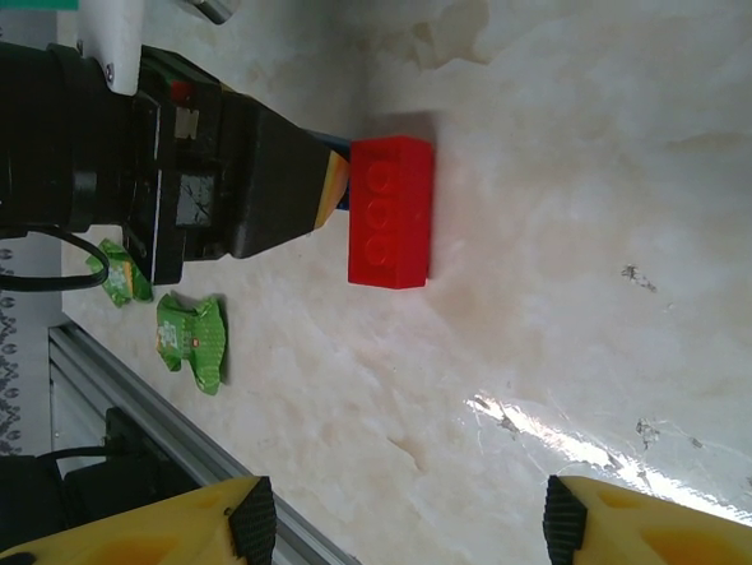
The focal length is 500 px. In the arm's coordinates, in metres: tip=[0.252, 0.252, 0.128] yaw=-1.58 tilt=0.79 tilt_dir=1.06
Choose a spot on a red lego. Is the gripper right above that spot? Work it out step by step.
Red lego: pixel (391, 168)
Where the gripper would land: (624, 385)
Offset right in the image ≈ -0.091 m
Offset up in the image ≈ 0.084 m
Image right, in the arm's axes = (cos(yaw), sin(yaw)) = (cos(-1.58), sin(-1.58)) = (-0.009, -1.000)
Image up, in the arm's axes = (-sin(yaw), cos(yaw)) = (1.000, -0.009)
Move = offset right × image right + offset up × image up = -0.091 × (-0.009, -1.000) + 0.084 × (1.000, -0.009) = (0.085, 0.090) m
New position = tip + move = (0.252, 0.252) + (0.085, 0.090) = (0.337, 0.342) m
Length of the move = √(0.085² + 0.090²) = 0.124 m
Lined up (within 0.02 m)? 0.124 ≥ 0.02, so no
